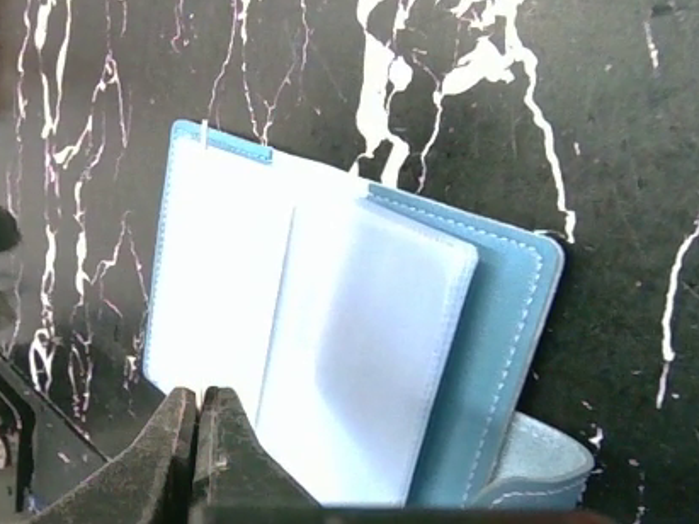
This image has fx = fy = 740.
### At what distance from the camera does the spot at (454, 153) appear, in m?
0.191 metres.

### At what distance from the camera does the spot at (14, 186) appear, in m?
0.380 metres.

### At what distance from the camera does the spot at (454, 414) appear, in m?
0.181 metres.

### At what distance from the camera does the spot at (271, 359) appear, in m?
0.227 metres.

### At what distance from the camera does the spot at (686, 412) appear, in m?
0.156 metres.

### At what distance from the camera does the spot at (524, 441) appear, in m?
0.172 metres.

